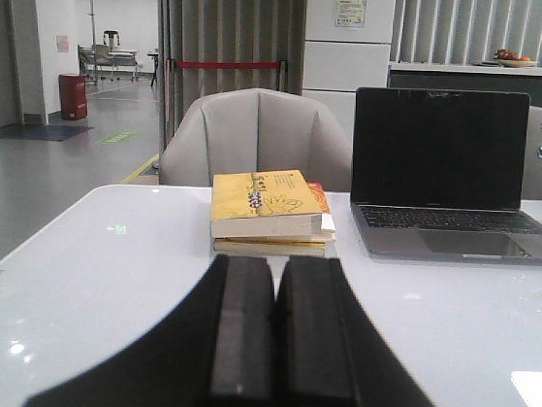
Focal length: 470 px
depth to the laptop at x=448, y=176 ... 33 inches.
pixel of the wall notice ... x=351, y=6
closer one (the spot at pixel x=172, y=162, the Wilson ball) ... Wilson ball not visible.
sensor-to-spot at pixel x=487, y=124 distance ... 32 inches.
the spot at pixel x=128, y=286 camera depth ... 22 inches.
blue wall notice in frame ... 0.
